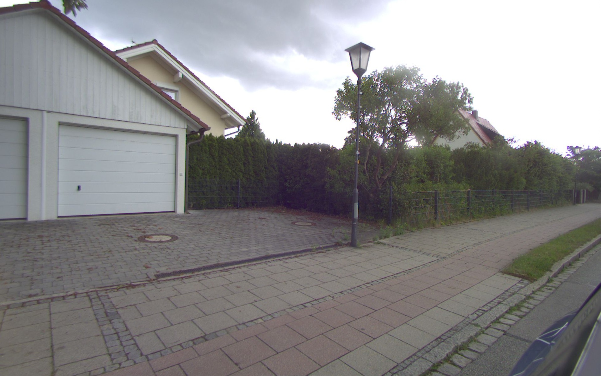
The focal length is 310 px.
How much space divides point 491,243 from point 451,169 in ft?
25.8

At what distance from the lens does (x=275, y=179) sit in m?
13.6

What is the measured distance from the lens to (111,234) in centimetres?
628

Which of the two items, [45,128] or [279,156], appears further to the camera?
[279,156]

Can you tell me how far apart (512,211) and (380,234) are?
32.9ft

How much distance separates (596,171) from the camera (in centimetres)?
2769

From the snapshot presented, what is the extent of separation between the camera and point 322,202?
11753 mm

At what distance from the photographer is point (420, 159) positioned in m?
12.0

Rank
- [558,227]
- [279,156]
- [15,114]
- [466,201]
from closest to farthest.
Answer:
[15,114] → [558,227] → [466,201] → [279,156]

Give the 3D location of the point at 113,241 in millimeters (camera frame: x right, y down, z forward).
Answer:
(-3437, 1034, 5829)

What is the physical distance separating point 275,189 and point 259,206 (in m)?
1.18

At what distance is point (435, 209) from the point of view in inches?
393

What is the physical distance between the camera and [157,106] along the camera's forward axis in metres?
8.88

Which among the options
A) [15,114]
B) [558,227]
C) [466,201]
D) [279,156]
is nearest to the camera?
[15,114]

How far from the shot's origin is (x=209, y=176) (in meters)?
11.4

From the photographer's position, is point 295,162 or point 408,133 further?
point 295,162

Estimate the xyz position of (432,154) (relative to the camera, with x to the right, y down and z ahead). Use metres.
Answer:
(5.51, -1.16, 12.59)

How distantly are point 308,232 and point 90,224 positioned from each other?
508 centimetres

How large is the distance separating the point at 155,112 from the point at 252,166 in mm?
4558

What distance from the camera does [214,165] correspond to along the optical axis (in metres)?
11.7

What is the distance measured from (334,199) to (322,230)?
3321mm

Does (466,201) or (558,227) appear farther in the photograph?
(466,201)

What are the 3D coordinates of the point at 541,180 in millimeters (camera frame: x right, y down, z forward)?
(14024, -225, 17777)
